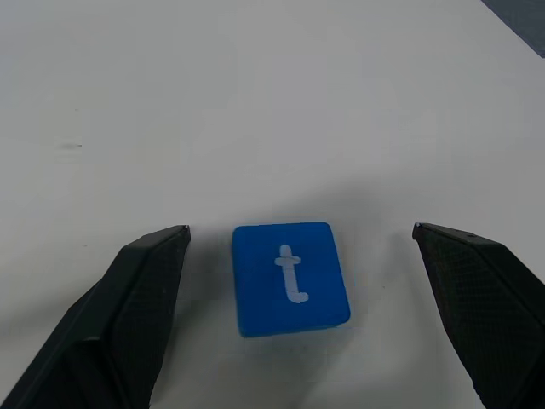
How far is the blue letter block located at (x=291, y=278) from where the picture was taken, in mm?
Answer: 100 millimeters.
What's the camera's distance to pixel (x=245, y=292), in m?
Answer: 0.095 meters.
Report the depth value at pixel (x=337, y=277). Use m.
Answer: 0.103 meters.
